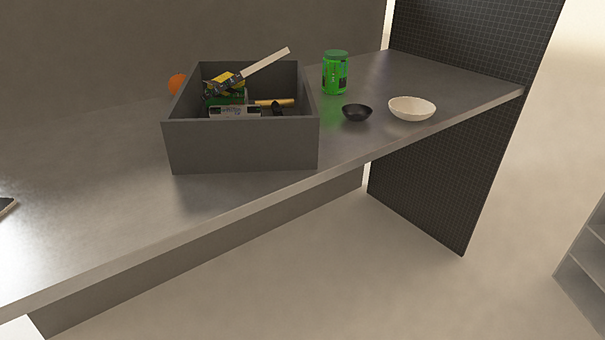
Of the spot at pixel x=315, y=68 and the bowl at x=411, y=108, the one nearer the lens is the bowl at x=411, y=108.
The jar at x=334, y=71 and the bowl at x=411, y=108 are 25.3 cm apart.
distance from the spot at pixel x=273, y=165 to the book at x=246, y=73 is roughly 19.2 cm
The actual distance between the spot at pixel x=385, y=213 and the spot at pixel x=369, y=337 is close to 75.0 cm.
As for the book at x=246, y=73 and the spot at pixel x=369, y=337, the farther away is the spot at pixel x=369, y=337.
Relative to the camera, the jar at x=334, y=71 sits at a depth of 103.4 cm.
